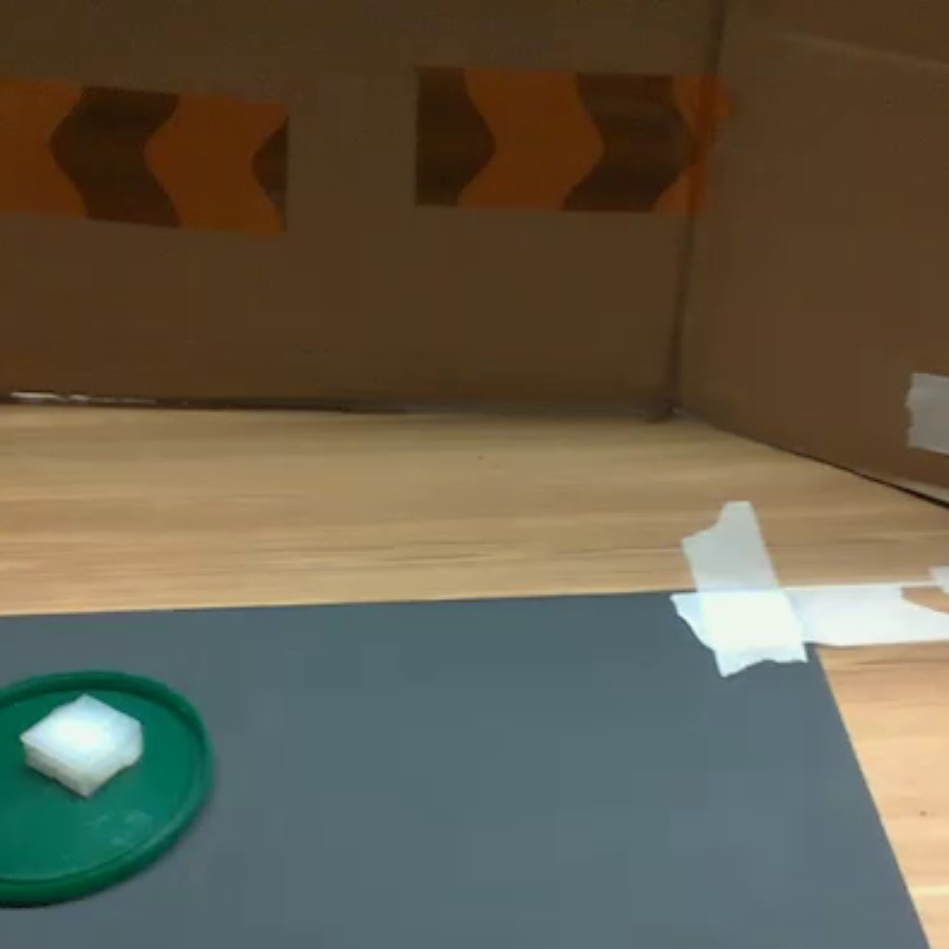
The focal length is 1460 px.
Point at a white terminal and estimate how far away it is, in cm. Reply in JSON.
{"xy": [83, 740], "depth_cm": 43.6}
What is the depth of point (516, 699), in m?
0.473
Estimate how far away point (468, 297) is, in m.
0.576
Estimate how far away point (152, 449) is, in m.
0.585
